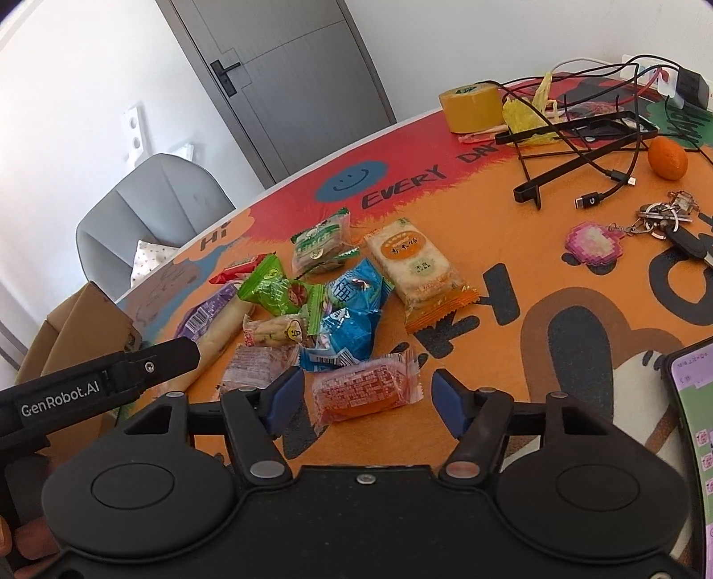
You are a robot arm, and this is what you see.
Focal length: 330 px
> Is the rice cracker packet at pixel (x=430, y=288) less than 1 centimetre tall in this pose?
no
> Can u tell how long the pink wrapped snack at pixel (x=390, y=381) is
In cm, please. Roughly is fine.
6
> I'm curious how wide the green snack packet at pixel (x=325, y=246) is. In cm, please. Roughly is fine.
5
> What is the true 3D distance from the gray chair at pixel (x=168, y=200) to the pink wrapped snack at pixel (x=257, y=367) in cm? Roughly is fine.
83
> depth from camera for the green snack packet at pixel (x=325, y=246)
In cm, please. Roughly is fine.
25
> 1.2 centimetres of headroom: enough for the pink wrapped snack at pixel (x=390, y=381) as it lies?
no
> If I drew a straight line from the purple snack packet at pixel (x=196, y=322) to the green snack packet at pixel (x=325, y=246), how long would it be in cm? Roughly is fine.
12
